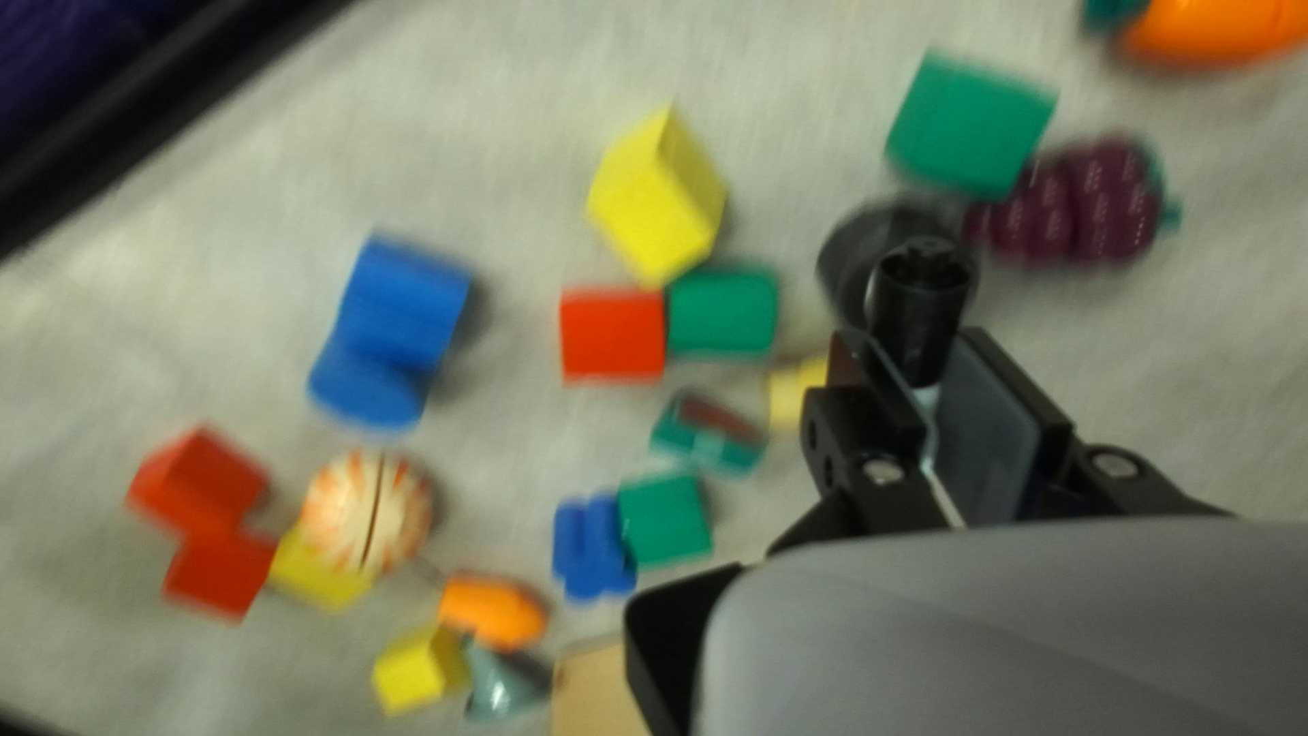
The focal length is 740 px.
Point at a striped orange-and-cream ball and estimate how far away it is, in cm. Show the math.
Pixel: (366, 512)
Edges: (304, 504), (431, 519)
Apparent span = √((431 − 304)² + (519 − 504)²) = 128 px
True span ≈ 5.3 cm
Depth = focal length × true span ÷ apparent span = 740 × 5.3 ÷ 128 = 30.6 cm
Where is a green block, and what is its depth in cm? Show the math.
Pixel: (971, 123)
Edges: (903, 103), (1030, 156)
Apparent span = √((1030 − 903)² + (156 − 103)²) = 138 px
True span ≈ 4.6 cm
Depth = focal length × true span ÷ apparent span = 740 × 4.6 ÷ 138 = 24.7 cm
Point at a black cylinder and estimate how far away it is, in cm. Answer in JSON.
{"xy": [924, 322], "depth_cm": 14.7}
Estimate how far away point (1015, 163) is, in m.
0.248
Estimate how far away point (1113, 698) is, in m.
0.064
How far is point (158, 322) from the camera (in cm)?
29.5
